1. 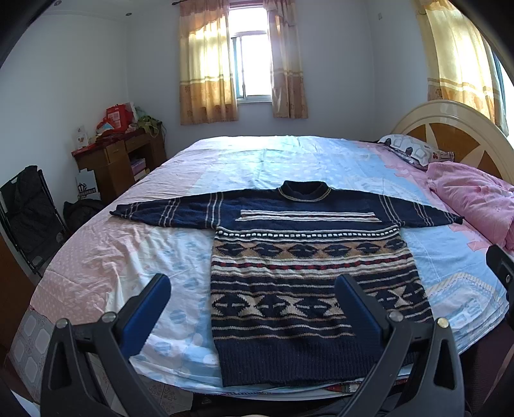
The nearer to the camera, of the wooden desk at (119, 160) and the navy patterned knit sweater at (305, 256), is the navy patterned knit sweater.
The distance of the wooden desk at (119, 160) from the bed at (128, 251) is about 169.1 centimetres.
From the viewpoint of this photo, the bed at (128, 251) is 41.2 centimetres away.
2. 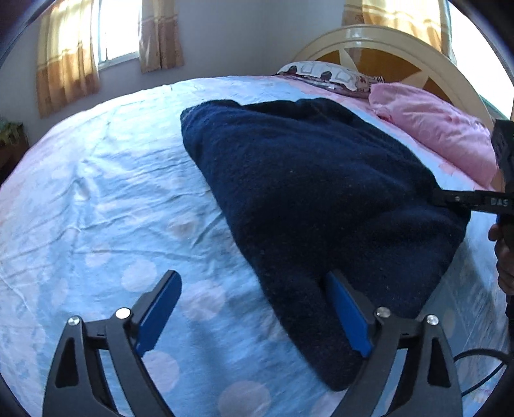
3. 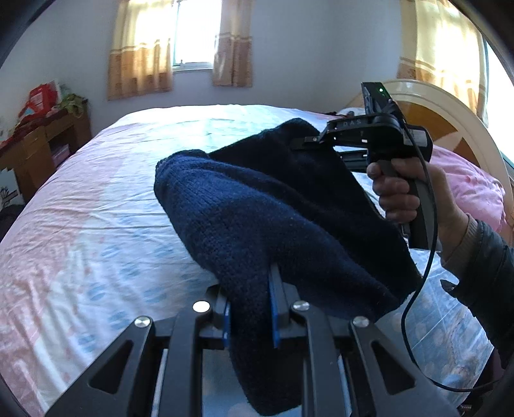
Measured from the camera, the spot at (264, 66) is 162.6 centimetres away.
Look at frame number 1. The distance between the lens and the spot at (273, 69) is 174.7 centimetres.
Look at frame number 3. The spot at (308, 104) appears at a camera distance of 197.5 centimetres.
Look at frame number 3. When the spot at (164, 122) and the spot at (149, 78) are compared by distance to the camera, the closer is the spot at (164, 122).
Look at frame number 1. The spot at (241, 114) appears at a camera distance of 214.2 centimetres.
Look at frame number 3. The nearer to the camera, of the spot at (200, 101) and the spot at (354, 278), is the spot at (354, 278).
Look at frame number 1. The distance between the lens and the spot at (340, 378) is 18.1 centimetres.
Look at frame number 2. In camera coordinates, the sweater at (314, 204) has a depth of 11.7 centimetres.
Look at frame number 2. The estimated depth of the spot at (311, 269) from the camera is 11.1 centimetres.
